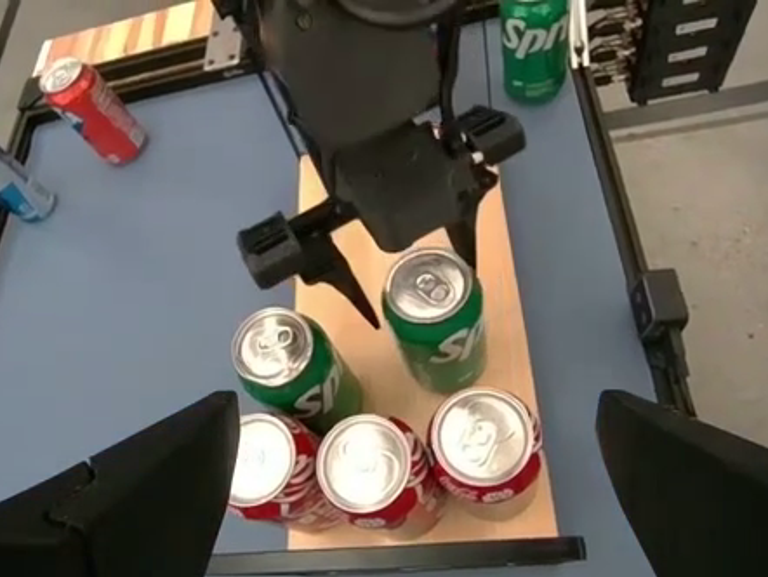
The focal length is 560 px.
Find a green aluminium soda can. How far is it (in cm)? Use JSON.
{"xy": [297, 376], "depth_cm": 34.0}
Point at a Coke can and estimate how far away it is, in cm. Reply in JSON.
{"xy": [80, 98], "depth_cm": 64.2}
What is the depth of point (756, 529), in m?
0.07
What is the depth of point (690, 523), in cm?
8.0
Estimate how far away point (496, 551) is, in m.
0.26
